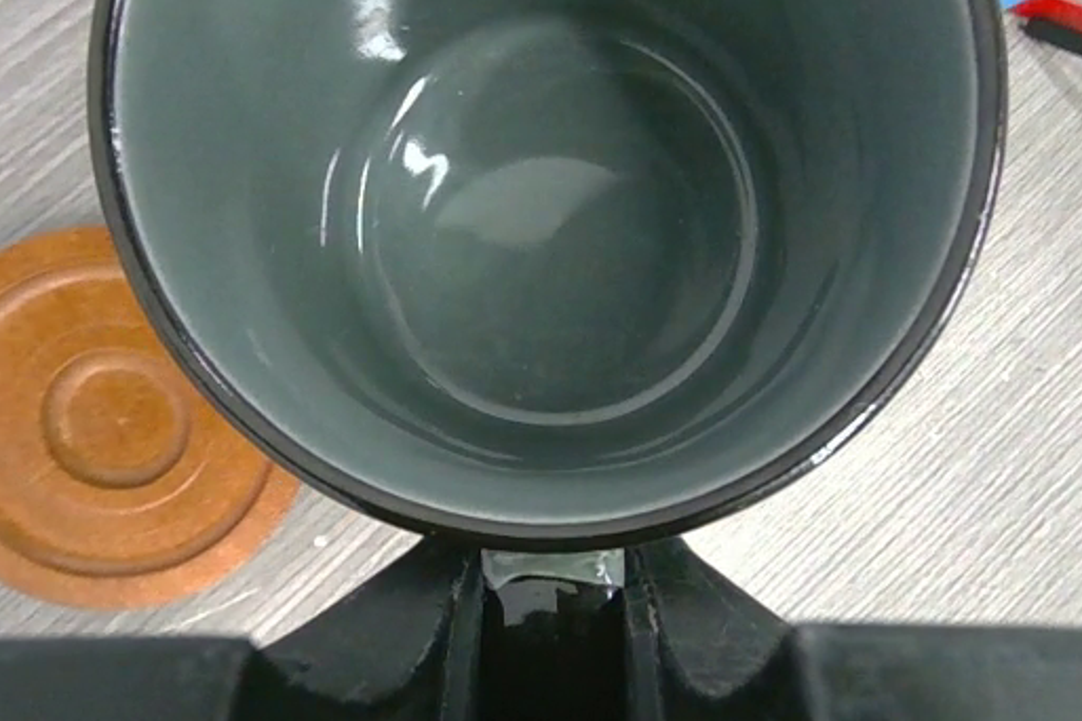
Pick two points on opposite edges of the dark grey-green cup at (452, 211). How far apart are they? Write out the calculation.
True span ~ 8.6 cm
Edge pixels: (106, 211), (986, 211)
Span in the image = 986 - 106 = 880 px
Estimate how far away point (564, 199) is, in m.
0.152
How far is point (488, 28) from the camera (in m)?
0.141
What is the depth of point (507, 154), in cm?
15.1
